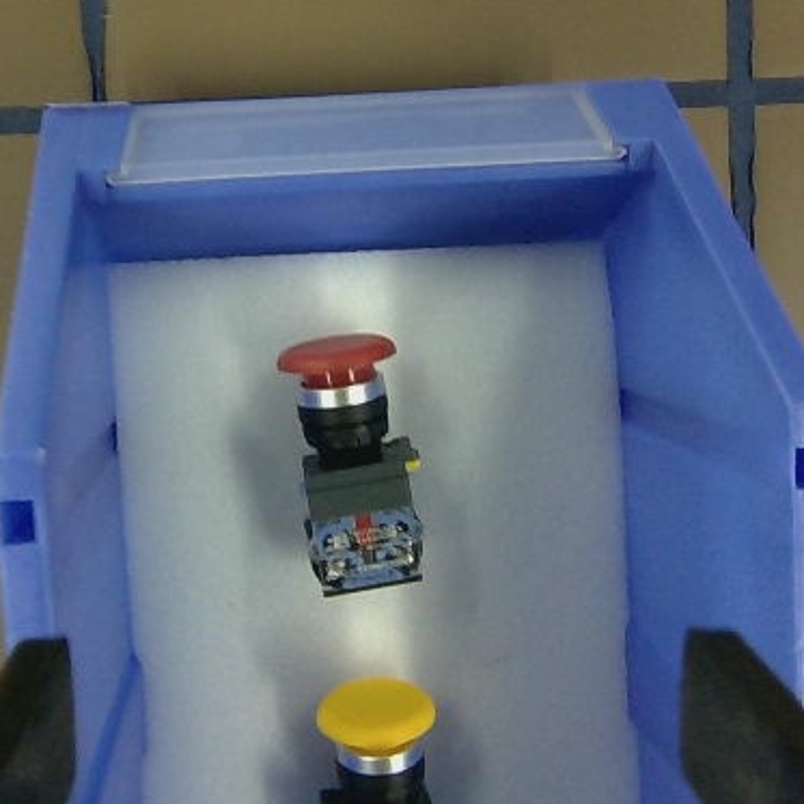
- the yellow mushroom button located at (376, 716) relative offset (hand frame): right: 0.5in, then down: 3.9in, then forward: 6.3in
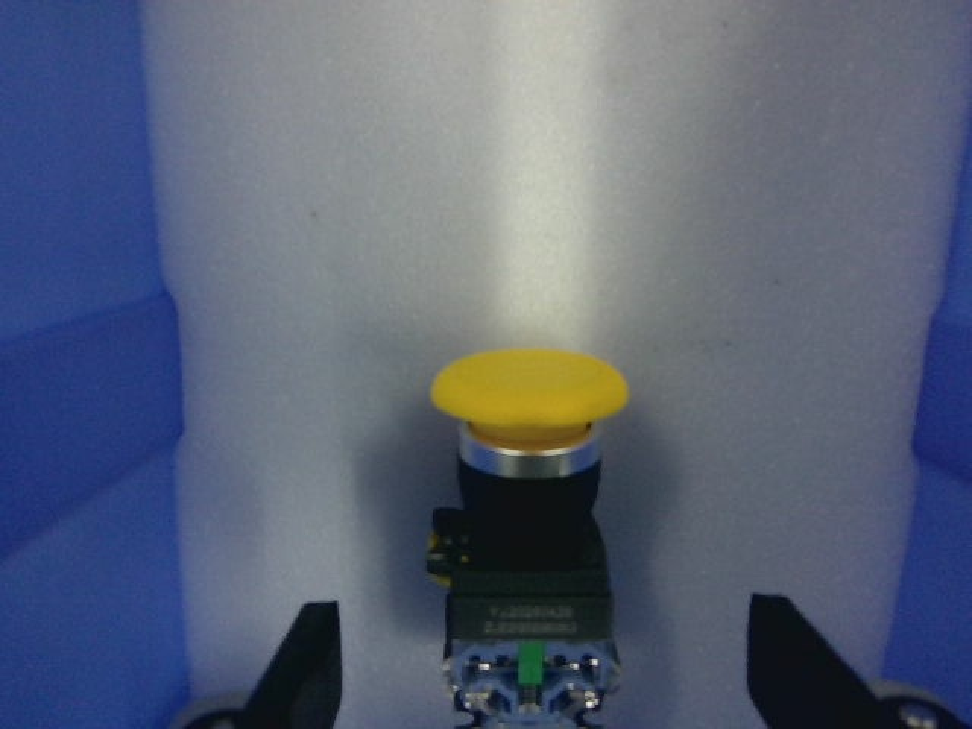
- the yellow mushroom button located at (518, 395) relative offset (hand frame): left: 0.2in, then up: 2.1in, then back: 0.5in
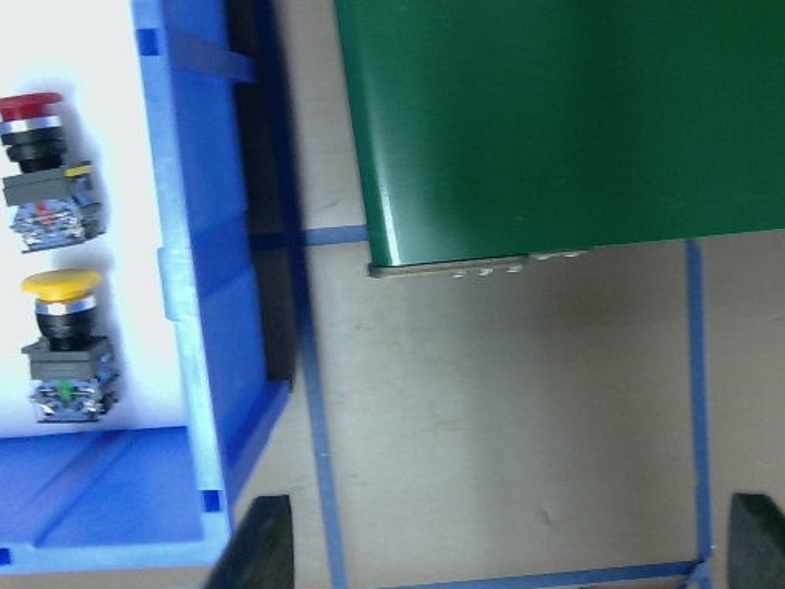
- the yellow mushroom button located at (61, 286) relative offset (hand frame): left: 8.8in, then up: 0.6in, then forward: 8.4in
